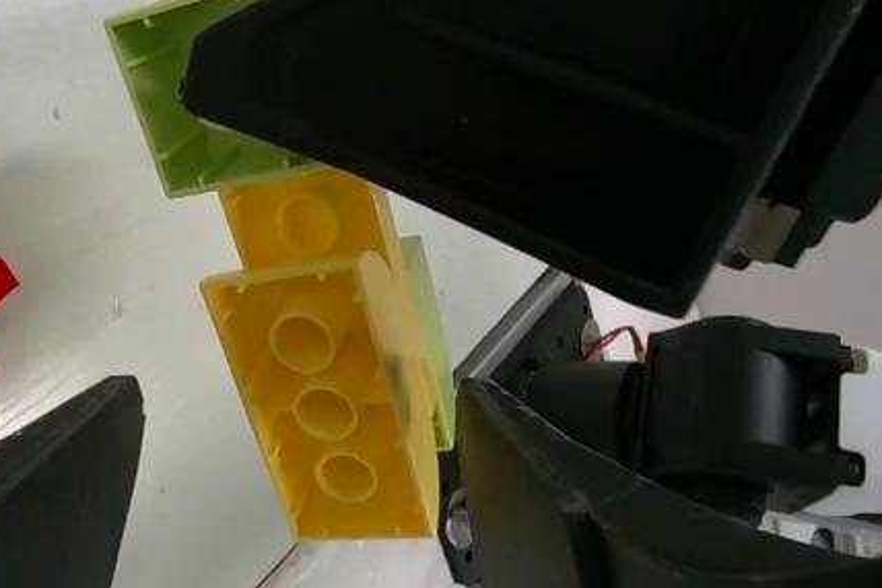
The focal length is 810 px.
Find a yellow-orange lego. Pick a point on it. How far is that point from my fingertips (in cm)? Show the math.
Where the fingertips would meet: pixel (308, 394), depth ≈ 14.9 cm
Yellow-orange lego: pixel (324, 347), depth ≈ 14.7 cm
Forward = object depth - fingertip depth = 14.7 - 14.9 = -0.2 cm
Right of the fingertips ≈ 0.3 cm
Down from the fingertips ≈ -0.9 cm
Distance = √(forward² + right² + down²) = √((-0.2)² + 0.3² + (-0.9)²) = 1.0 cm
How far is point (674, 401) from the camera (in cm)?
34.8
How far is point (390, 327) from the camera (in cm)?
15.2
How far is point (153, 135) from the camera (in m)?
0.14
